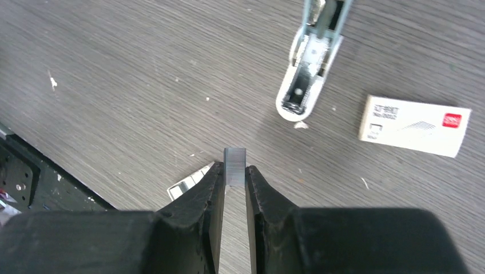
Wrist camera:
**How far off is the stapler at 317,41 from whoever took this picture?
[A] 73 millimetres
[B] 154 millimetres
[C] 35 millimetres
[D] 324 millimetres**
B

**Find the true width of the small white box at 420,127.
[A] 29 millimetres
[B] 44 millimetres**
A

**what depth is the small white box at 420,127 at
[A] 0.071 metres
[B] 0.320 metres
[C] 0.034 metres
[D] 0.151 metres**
D

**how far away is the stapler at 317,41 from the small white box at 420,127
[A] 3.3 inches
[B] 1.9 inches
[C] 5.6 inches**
A

